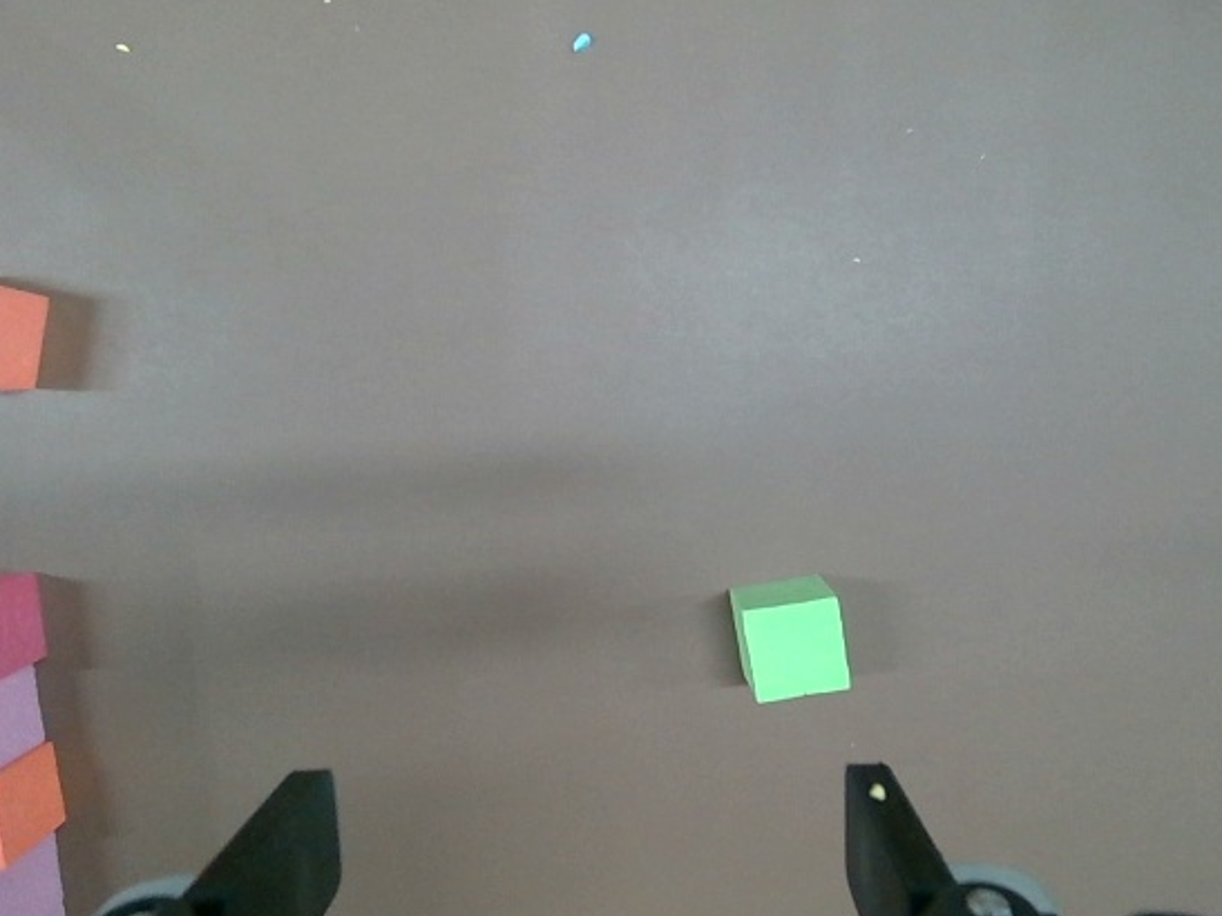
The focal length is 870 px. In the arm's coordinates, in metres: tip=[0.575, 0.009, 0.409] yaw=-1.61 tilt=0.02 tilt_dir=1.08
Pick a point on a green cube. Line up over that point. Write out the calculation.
Green cube: at (787, 622)
Spot straight below the gripper: (641, 487)
Error right in the picture ≈ 0.090 m
Error up in the picture ≈ -0.075 m
Picture right, in the arm's axes = (cos(yaw), sin(yaw)) = (cos(-1.61), sin(-1.61)) = (-0.039, -0.999)
Picture up, in the arm's axes = (-sin(yaw), cos(yaw)) = (0.999, -0.039)
Move = error right × picture right + error up × picture up = 0.090 × (-0.039, -0.999) + (-0.075) × (0.999, -0.039) = (-0.078, -0.087) m
Target = tip + move = (0.575, 0.009) + (-0.078, -0.087) = (0.497, -0.078) m
Distance to move = √((-0.078)² + (-0.087)²) = 0.117 m
Lined up before the move (within 0.02 m)? 0.117 ≥ 0.02, so no
